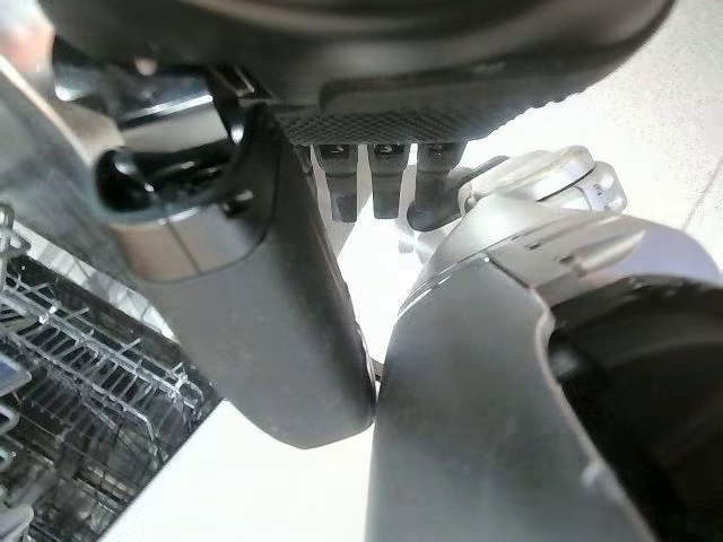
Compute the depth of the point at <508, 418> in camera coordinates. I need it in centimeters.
6.1 cm or so.
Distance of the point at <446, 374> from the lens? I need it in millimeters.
The camera is 79 mm from the point at <446, 374>.
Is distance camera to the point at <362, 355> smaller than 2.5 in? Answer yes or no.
No
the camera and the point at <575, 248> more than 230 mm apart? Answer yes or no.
No
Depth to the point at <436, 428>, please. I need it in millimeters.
Approximately 73 mm.
